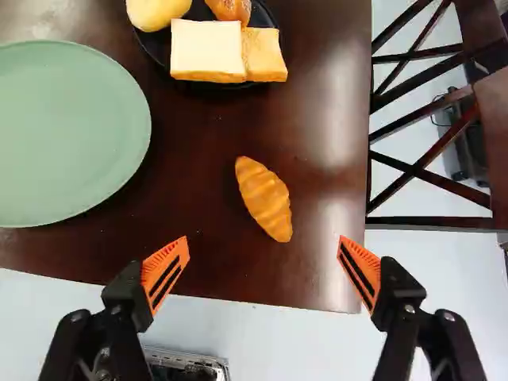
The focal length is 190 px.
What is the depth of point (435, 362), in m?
0.09
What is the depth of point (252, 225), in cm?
29.3
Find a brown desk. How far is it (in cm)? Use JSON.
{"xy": [198, 182], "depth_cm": 28.3}
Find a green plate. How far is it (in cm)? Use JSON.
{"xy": [63, 135], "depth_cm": 23.6}
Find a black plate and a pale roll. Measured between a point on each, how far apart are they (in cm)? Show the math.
Black plate: at (152, 49), depth ≈ 29.3 cm
Pale roll: at (157, 11), depth ≈ 27.4 cm
Offset in the image plane ≈ 4.7 cm
Depth offset = 29.3 - 27.4 = 1.9 cm
Total distance = √(offset in the image plane² + depth offset²) = √(4.7² + 1.9²) = 5.1 cm
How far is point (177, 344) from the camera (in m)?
0.80
